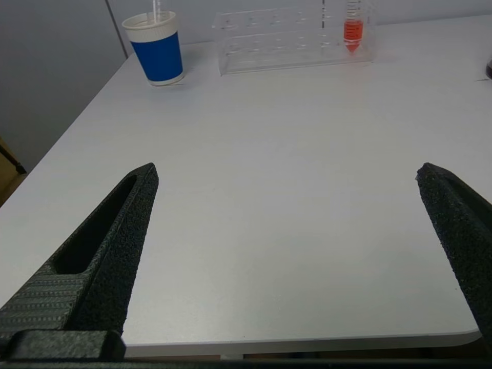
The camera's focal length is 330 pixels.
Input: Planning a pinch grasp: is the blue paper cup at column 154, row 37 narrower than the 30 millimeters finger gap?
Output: No.
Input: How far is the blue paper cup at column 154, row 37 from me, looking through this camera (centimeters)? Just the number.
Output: 47.6
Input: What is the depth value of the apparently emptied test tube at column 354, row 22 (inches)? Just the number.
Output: 19.2
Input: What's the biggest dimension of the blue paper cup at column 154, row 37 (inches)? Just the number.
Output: 3.7
